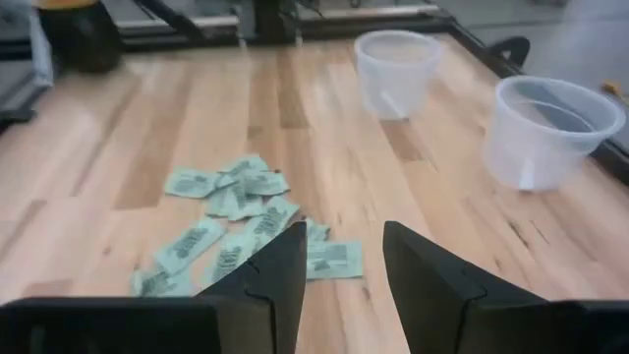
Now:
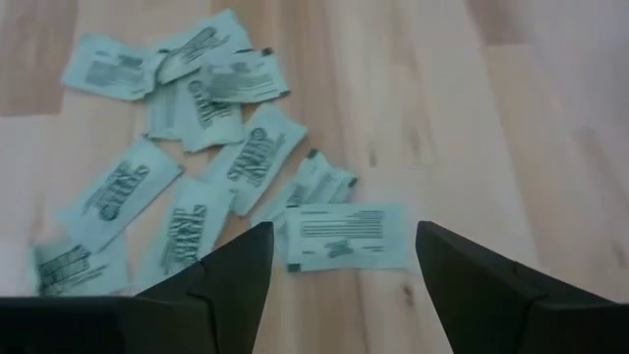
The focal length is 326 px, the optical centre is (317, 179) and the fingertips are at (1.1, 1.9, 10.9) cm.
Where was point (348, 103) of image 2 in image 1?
[323, 193]
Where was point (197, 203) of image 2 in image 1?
[235, 245]
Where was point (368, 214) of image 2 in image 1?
[338, 246]
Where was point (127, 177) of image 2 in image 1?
[195, 235]
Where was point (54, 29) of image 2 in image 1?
[159, 166]
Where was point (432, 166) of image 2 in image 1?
[375, 221]
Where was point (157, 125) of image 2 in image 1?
[214, 208]
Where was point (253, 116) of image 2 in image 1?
[269, 202]
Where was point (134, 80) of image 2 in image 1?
[202, 187]
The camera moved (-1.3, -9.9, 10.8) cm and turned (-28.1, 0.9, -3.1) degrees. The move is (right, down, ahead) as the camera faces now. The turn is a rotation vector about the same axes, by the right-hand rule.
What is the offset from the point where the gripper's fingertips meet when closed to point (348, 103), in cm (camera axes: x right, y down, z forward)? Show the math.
Same point in image 1: (323, 193)
Lens distortion: small
With the camera's turn undone = (323, 193) rotated by (28.1, -0.9, 3.1) degrees = (322, 23)
Parallax in y = 23 − 103 = -80 px
Pixels from centre = 23 − 179 = -156 px
Depth = (focal length × move down − pixels from centre × move ahead) ÷ parallax = (326 × (-9.9) − (-156) × 10.8) ÷ (-80) = (-3227.4 − (-1684.8)) ÷ (-80) = -1542.6 ÷ (-80) = 19.3 cm
Right of the camera = (x − centre x) × depth ÷ focal length = (348 − 317) × 19.3 ÷ 326 = 1.8 cm
Down from the camera = (y − centre y) × depth ÷ focal length = (103 − 179) × 19.3 ÷ 326 = -4.5 cm
From the fingertips = (right, down, depth) − fingertips = (1.8, -4.5, 19.3) − (1.1, 1.9, 10.9) = (0.7, -6.4, 8.4) cm
Between the fingers? no
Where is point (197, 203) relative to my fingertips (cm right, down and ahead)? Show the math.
Same point in image 1: (235, 245)
Lens distortion: small
With the camera's turn undone = (235, 245) rotated by (28.1, -0.9, 3.1) degrees = (228, 77)
Parallax in y = 77 − 203 = -126 px
Pixels from centre = 77 − 179 = -102 px
Depth = (focal length × move down − pixels from centre × move ahead) ÷ parallax = (326 × (-9.9) − (-102) × 10.8) ÷ (-126) = (-3227.4 − (-1101.6)) ÷ (-126) = -2125.8 ÷ (-126) = 16.9 cm
Right of the camera = (x − centre x) × depth ÷ focal length = (197 − 317) × 16.9 ÷ 326 = -6.2 cm
Down from the camera = (y − centre y) × depth ÷ focal length = (203 − 179) × 16.9 ÷ 326 = 1.2 cm
From the fingertips = (right, down, depth) − fingertips = (-6.2, 1.2, 16.9) − (1.1, 1.9, 10.9) = (-7.3, -0.7, 6.0) cm
Between the fingers? no
